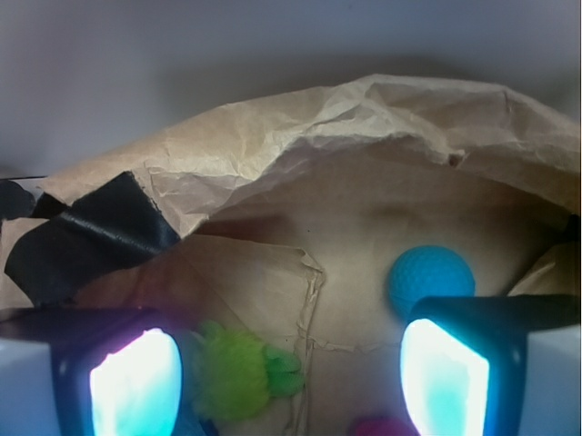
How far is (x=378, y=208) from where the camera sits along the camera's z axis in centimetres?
16.6

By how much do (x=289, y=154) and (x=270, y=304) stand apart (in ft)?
0.358

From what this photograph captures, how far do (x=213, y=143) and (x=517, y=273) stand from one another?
0.176 m

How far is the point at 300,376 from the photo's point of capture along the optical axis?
0.491ft

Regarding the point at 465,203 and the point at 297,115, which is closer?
the point at 297,115

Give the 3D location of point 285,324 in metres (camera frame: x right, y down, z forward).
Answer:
(0.005, 0.056, 0.163)

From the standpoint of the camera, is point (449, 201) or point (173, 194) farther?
point (449, 201)

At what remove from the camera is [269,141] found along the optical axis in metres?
0.077

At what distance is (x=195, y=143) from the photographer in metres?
0.078

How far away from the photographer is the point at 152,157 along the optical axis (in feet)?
0.246

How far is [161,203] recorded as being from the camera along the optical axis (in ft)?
0.254

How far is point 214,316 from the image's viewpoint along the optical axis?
0.555 ft

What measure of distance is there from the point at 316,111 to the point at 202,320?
13.6cm

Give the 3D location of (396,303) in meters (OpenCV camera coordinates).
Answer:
(0.060, 0.040, 0.147)

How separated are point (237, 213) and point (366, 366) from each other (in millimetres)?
111

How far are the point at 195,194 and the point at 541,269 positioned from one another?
6.57 inches

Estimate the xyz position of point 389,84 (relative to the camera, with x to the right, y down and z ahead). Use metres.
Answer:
(0.030, -0.037, 0.078)

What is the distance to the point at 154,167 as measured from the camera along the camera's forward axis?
7.5 cm

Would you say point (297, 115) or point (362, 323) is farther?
point (362, 323)

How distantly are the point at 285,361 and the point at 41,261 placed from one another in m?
0.115

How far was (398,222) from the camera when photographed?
16.7 centimetres
